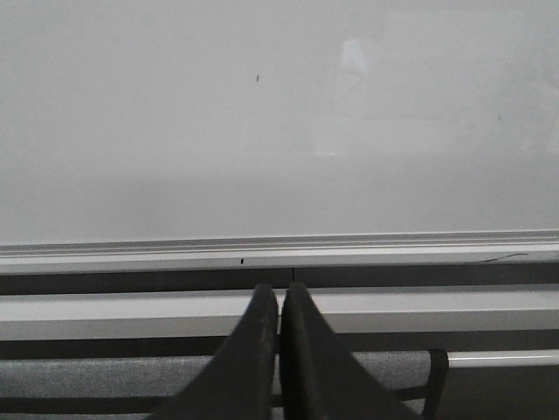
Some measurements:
Q1. Looking at this photo, would you say pixel (x=468, y=330) is nearer to the camera than pixel (x=26, y=212)? Reply YES or NO.
A1. NO.

Q2. Estimate the camera's range to pixel (x=472, y=186). No need to be exact.
A2. Approximately 22cm.

Q3. Find out if pixel (x=17, y=248) is farther than 10cm from the camera
Reply YES or NO.
A3. YES.

Q4. Tell me how far into the scene pixel (x=203, y=379) sits, measured from the camera. No need to be exact.
A4. Approximately 7cm.

Q5. Give me the range from the camera to pixel (x=500, y=246). No need to be exact.
A5. Approximately 24cm.

Q6. If you stretched a string from pixel (x=203, y=379) straight to pixel (x=17, y=248), how long would it be? No need to be exact.
A6. Approximately 23cm.

Q7. How far are pixel (x=468, y=330) and pixel (x=213, y=41) from each other? No need to be exact.
A7. Approximately 23cm.

